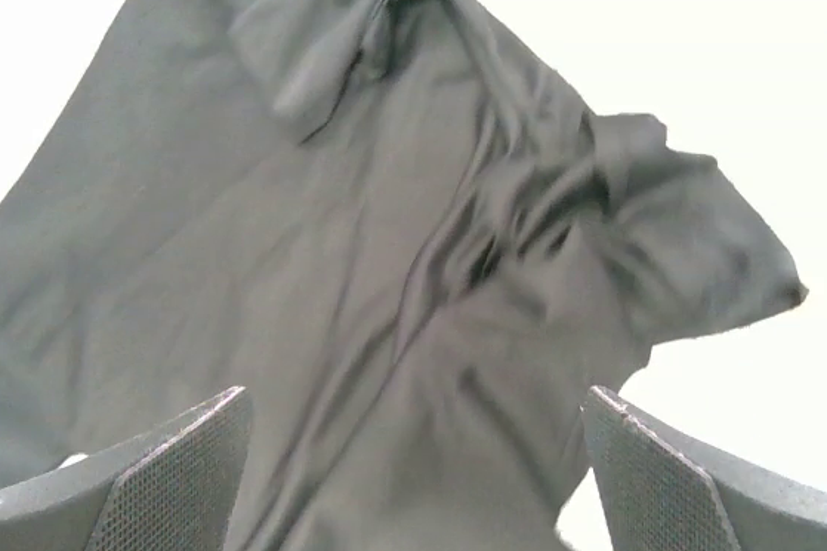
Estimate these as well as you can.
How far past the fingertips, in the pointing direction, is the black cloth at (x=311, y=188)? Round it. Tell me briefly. 0.22 m from the fingertips.
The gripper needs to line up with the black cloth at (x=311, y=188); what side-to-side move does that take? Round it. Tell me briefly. Roughly 0.07 m left for the black cloth at (x=311, y=188).
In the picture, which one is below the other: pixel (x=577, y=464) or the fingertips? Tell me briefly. In the picture, pixel (x=577, y=464) is below the fingertips.
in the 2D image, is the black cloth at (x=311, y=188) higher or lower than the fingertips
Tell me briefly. In the 2D image, the black cloth at (x=311, y=188) appears higher than the fingertips.
